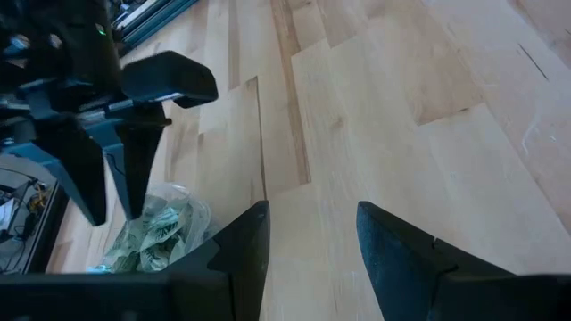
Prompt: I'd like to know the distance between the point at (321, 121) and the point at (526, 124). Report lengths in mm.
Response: roughly 140 mm

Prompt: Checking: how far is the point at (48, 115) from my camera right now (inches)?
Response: roughly 7.2 in

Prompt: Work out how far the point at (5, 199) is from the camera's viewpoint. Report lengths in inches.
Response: roughly 98.8 in

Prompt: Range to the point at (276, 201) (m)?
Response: roughly 0.240 m

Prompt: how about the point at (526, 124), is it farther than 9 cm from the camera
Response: yes

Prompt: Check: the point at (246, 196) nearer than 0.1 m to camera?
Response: no

